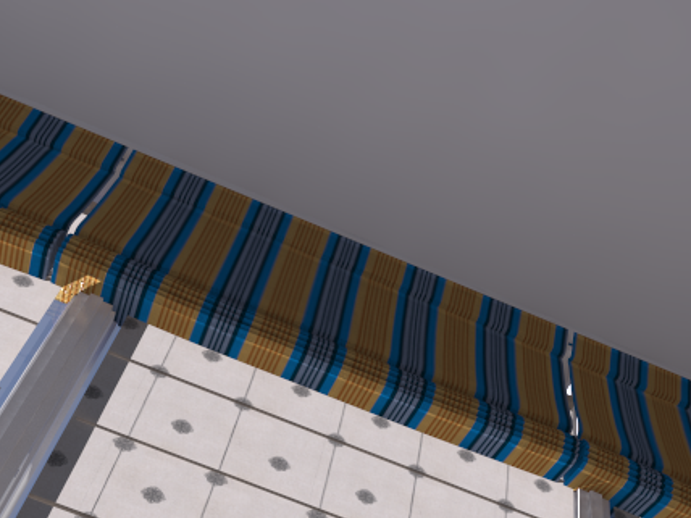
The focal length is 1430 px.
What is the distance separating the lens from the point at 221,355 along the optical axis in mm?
4004

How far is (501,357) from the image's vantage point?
4451 mm

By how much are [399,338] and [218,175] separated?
87cm

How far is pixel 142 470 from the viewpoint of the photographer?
11.4 ft

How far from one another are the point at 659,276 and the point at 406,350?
1047 millimetres

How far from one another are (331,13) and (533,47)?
648mm

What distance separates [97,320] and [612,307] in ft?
5.82

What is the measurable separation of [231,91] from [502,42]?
88 cm

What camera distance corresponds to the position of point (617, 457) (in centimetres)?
403

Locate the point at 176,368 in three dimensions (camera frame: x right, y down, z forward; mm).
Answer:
(-446, 294, 3875)

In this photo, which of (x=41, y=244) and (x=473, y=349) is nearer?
(x=41, y=244)

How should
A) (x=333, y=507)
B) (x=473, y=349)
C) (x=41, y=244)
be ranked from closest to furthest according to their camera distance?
(x=333, y=507)
(x=41, y=244)
(x=473, y=349)

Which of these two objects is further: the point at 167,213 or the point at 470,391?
the point at 167,213

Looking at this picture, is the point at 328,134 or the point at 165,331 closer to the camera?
the point at 165,331

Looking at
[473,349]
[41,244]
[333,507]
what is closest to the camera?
[333,507]

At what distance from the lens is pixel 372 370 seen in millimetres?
3940

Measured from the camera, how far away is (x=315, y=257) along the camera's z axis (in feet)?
15.1

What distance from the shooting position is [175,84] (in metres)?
4.65

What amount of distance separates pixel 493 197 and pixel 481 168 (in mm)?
104

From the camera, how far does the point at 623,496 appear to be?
4026 millimetres

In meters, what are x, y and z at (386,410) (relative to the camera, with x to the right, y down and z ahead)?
(0.12, 0.42, 4.00)

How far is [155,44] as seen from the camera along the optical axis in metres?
4.62

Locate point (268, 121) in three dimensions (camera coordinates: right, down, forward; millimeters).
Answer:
(-242, -438, 4661)
